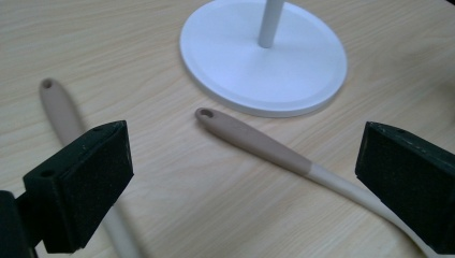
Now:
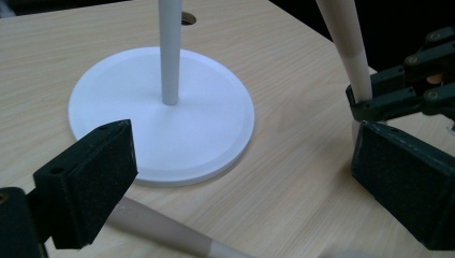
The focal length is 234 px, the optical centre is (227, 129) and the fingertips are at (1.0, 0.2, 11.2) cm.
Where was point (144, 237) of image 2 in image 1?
[251, 152]
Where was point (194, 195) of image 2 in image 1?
[290, 126]
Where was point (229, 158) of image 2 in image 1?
[322, 98]
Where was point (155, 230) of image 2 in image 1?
[262, 146]
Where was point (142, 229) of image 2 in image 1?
[251, 144]
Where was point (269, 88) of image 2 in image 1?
[360, 39]
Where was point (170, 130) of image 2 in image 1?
[266, 69]
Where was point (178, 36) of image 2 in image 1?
out of view
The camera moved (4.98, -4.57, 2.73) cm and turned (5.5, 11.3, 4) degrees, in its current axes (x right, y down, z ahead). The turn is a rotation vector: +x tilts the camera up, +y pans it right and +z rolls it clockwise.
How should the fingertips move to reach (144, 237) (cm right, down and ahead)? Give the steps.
Match in image 1: (251, 152)
Lens distortion: small
Without the rotation = (251, 152) rotated by (-5.5, -11.3, -4) degrees = (207, 175)
Disparity in x = 207 − 144 = 63 px
Pixels from centre = 207 − 227 = -20 px
Depth = (focal length × move right − pixels from centre × move ahead) / disparity = (234 × 4.98 − (-20) × 2.73) / 63 = (1165.32 − (-54.6)) / 63 = 1219.92 / 63 = 19.4 cm
Right of the camera = (x − centre x) × depth / focal length = (144 − 227) × 19.4 / 234 = -6.9 cm
Down from the camera = (y − centre y) × depth / focal length = (237 − 129) × 19.4 / 234 = 9.0 cm
From the fingertips = (right, down, depth) − fingertips = (-6.9, 9.0, 19.4) − (1.0, 0.2, 11.2) = (-7.9, 8.8, 8.2) cm
Between the fingers? no
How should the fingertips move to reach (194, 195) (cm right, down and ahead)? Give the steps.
Match in image 1: (290, 126)
Lens distortion: small
Without the rotation = (290, 126) rotated by (-5.5, -11.3, -4) degrees = (243, 146)
Disparity in x = 243 − 194 = 49 px
Pixels from centre = 243 − 227 = 16 px
Depth = (focal length × move right − pixels from centre × move ahead) / disparity = (234 × 4.98 − 16 × 2.73) / 49 = (1165.32 − 43.68) / 49 = 1121.64 / 49 = 22.9 cm
Right of the camera = (x − centre x) × depth / focal length = (194 − 227) × 22.9 / 234 = -3.2 cm
Down from the camera = (y − centre y) × depth / focal length = (195 − 129) × 22.9 / 234 = 6.5 cm
From the fingertips = (right, down, depth) − fingertips = (-3.2, 6.5, 22.9) − (1.0, 0.2, 11.2) = (-4.2, 6.3, 11.7) cm
Between the fingers? no
